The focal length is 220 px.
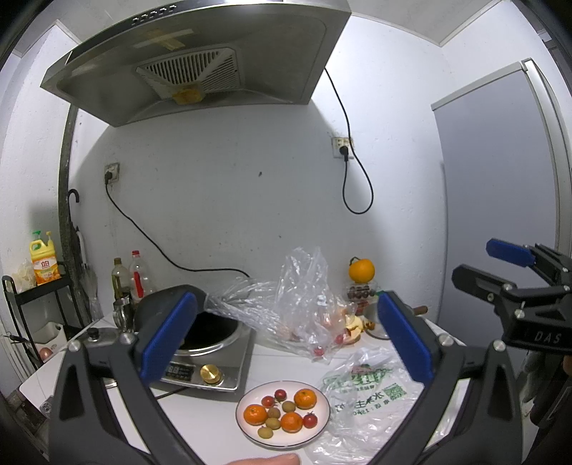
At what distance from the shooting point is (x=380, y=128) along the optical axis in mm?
832

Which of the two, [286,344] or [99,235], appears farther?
[99,235]

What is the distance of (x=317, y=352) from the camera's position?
0.513 metres

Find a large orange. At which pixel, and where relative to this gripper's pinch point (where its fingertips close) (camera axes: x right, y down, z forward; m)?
(361, 270), offset (0.268, 0.104, 0.592)

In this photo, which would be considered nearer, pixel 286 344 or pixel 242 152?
pixel 286 344

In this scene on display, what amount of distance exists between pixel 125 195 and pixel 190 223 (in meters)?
0.344

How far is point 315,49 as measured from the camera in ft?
1.429

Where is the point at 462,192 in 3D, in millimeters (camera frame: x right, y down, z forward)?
(628, -134, 574)

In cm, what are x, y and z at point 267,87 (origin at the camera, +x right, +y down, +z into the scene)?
(-6.5, -53.6, 69.0)

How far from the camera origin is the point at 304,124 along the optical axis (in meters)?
0.802

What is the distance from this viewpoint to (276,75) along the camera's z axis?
602 mm

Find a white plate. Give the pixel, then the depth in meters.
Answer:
[324, 417], 0.288 meters

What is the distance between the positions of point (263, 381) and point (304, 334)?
167mm

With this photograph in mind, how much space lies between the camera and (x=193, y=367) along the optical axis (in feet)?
1.240

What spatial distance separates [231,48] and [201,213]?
59.0 cm

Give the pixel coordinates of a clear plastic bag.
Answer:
(286, 304)

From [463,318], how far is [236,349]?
2.595 ft

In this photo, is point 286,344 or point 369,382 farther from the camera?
point 286,344

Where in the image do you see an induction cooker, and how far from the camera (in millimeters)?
(215, 365), 364 millimeters

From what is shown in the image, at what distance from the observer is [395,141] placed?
0.843 metres

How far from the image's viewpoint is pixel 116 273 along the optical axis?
2.205 feet
